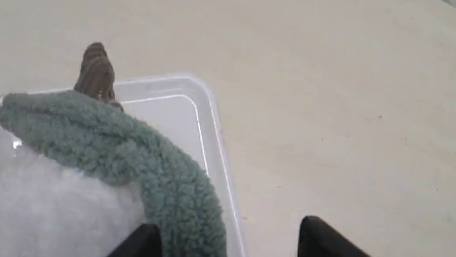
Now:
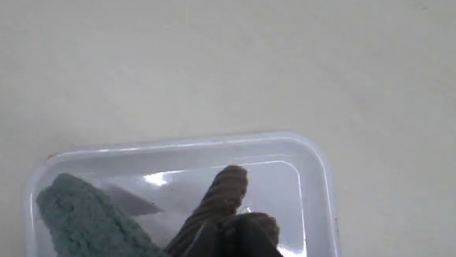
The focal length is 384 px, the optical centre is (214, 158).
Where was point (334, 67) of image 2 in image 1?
[212, 28]
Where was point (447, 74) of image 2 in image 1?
[289, 32]
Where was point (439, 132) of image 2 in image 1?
[287, 70]
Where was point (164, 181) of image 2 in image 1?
hidden
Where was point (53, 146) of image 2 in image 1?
[2, 89]
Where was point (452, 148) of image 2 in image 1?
[297, 81]
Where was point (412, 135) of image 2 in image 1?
[269, 73]
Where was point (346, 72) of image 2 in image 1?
[220, 31]
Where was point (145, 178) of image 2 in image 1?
hidden
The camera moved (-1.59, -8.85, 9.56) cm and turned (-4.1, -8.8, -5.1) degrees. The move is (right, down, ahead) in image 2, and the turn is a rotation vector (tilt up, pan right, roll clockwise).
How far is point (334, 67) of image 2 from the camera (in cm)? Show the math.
Same point in image 1: (212, 28)
Lens distortion: small
With the camera's turn undone = (212, 28) rotated by (4.1, 8.8, 5.1) degrees = (286, -2)
Disparity in y = -2 - 67 = -69 px
Pixels from centre = -2 - 158 = -160 px
Depth = (focal length * move down - pixels from centre * move ahead) / disparity = (384 * (-8.85) - (-160) * 9.56) / (-69) = (-3398.4 - (-1529.6)) / (-69) = -1868.8 / (-69) = 27.1 cm
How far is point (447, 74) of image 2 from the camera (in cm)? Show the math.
Same point in image 1: (289, 32)
Lens distortion: small
With the camera's turn undone = (289, 32) rotated by (4.1, 8.8, 5.1) degrees = (369, 5)
Disparity in x = 369 - 447 = -78 px
Pixels from centre = 369 - 214 = 155 px
Depth = (focal length * move right - pixels from centre * move ahead) / disparity = (384 * (-1.59) - 155 * 9.56) / (-78) = (-610.56 - 1481.8) / (-78) = -2092.36 / (-78) = 26.8 cm
